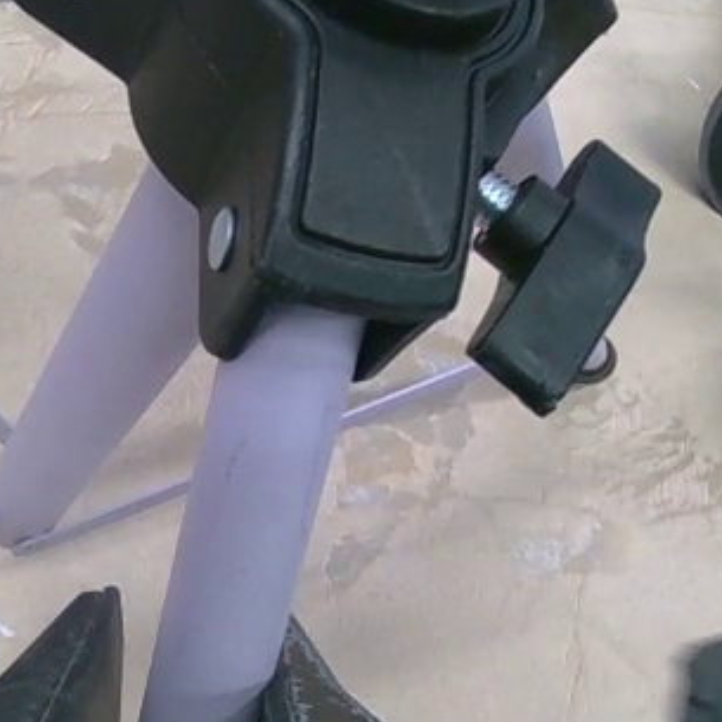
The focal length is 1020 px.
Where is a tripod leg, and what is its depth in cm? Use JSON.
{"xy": [278, 389], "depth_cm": 9.3}
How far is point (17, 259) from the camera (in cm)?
32.7
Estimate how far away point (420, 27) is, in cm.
8.4
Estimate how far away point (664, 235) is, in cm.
45.5
